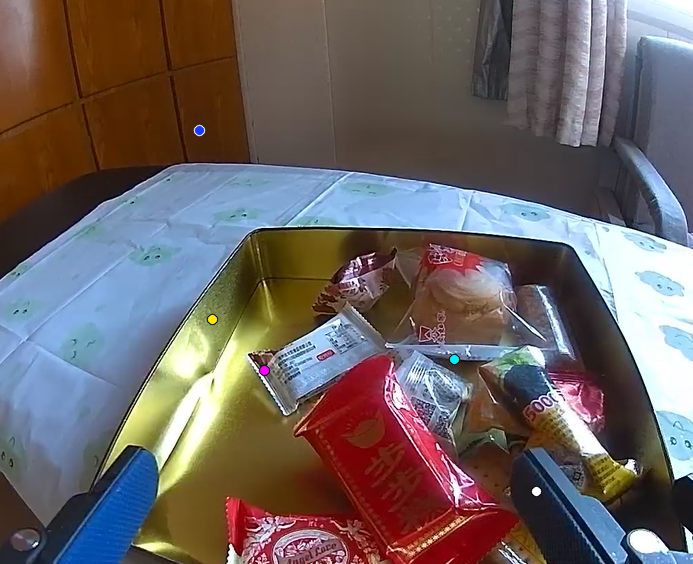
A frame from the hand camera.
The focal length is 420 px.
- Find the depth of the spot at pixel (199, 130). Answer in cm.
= 151.0
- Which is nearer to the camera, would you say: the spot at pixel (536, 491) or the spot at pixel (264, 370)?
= spot at pixel (536, 491)
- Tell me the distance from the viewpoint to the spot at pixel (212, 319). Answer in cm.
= 29.8
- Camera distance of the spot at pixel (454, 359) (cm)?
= 24.5
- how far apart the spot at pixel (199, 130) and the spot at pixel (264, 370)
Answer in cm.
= 149.7
